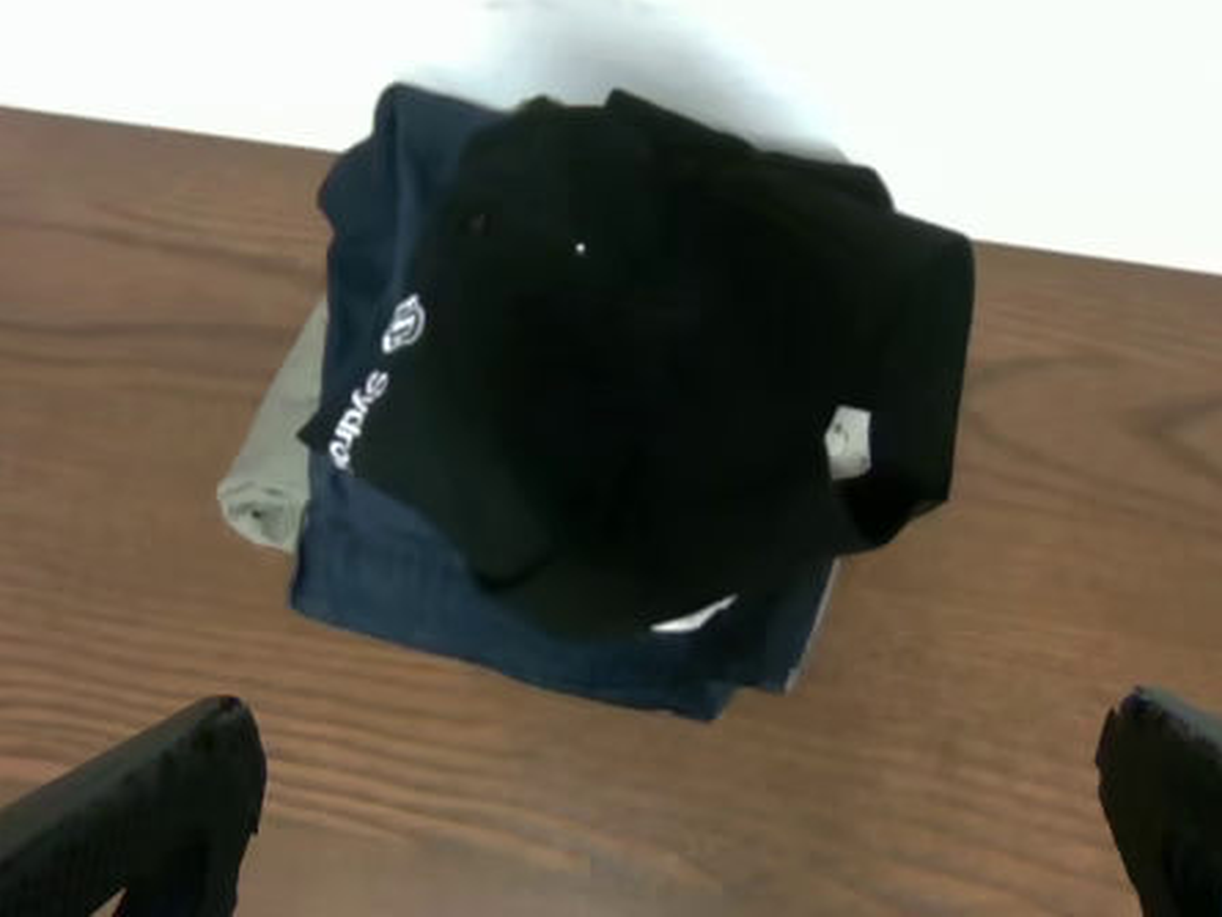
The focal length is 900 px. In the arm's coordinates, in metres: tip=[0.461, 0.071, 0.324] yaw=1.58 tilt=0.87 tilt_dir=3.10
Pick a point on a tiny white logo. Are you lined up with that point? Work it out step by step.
Tiny white logo: at (407, 317)
Going straight down, the gripper lands at: (632, 797)
Offset right in the picture ≈ -0.091 m
Offset up in the picture ≈ 0.164 m
Picture right, in the arm's axes = (cos(yaw), sin(yaw)) = (cos(1.58), sin(1.58)) = (-0.009, 1.000)
Picture up, in the arm's axes = (-sin(yaw), cos(yaw)) = (-1.000, -0.009)
Move = offset right × picture right + offset up × picture up = -0.091 × (-0.009, 1.000) + 0.164 × (-1.000, -0.009) = (-0.163, -0.092) m
Target = tip + move = (0.461, 0.071) + (-0.163, -0.092) = (0.298, -0.021) m
Length of the move = √((-0.163)² + (-0.092)²) = 0.187 m
Lined up (within 0.02 m)? 0.187 ≥ 0.02, so no
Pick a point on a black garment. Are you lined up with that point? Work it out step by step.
Black garment: at (682, 289)
Going straight down, the gripper lands at: (632, 797)
Offset right in the picture ≈ 0.012 m
Offset up in the picture ≈ 0.180 m
Picture right, in the arm's axes = (cos(yaw), sin(yaw)) = (cos(1.58), sin(1.58)) = (-0.009, 1.000)
Picture up, in the arm's axes = (-sin(yaw), cos(yaw)) = (-1.000, -0.009)
Move = offset right × picture right + offset up × picture up = 0.012 × (-0.009, 1.000) + 0.180 × (-1.000, -0.009) = (-0.180, 0.010) m
Target = tip + move = (0.461, 0.071) + (-0.180, 0.010) = (0.281, 0.081) m
Length of the move = √((-0.180)² + 0.010²) = 0.180 m
Lined up (within 0.02 m)? 0.180 ≥ 0.02, so no
